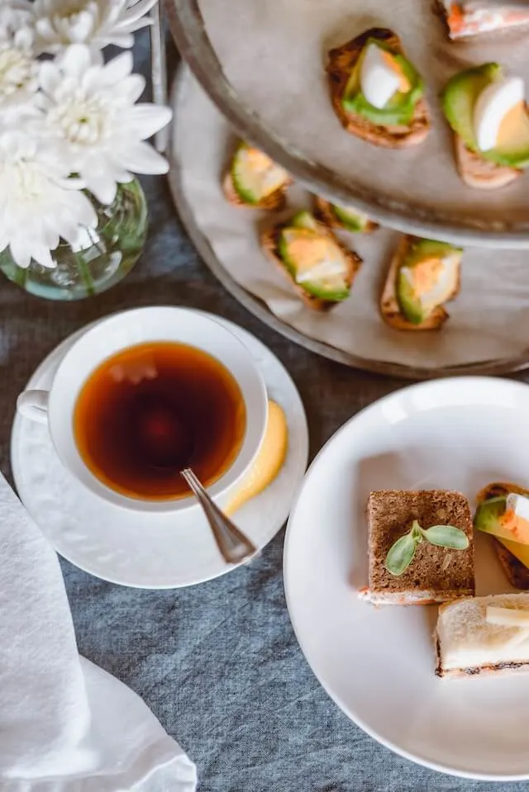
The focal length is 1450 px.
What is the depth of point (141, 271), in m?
0.784
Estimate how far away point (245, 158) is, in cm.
75.5
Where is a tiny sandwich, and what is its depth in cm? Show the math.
Pixel: (378, 91)
Opposite edges: (352, 40), (407, 145)
Size in pixels = √((407 − 352)² + (145 − 40)²) = 119 px
True size ≈ 5.1 cm
Depth = focal length × true size ÷ size in pixels = 1450 × 5.1 ÷ 119 = 62.1 cm
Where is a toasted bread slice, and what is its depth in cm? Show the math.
Pixel: (357, 121)
Opposite edges: (343, 45), (402, 148)
Size in pixels = √((402 − 343)² + (148 − 45)²) = 119 px
True size ≈ 5.1 cm
Depth = focal length × true size ÷ size in pixels = 1450 × 5.1 ÷ 119 = 62.1 cm
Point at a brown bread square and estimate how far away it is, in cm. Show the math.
Pixel: (428, 557)
Opposite edges: (407, 491), (431, 601)
Size in pixels = √((431 − 407)² + (601 − 491)²) = 113 px
True size ≈ 5.6 cm
Depth = focal length × true size ÷ size in pixels = 1450 × 5.6 ÷ 113 = 71.9 cm
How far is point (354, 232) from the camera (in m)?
0.771
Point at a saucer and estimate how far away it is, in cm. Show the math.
Pixel: (140, 532)
Opposite edges: (33, 514), (303, 472)
Size in pixels = √((303 − 33)² + (514 − 472)²) = 273 px
True size ≈ 13.8 cm
Depth = focal length × true size ÷ size in pixels = 1450 × 13.8 ÷ 273 = 73.3 cm
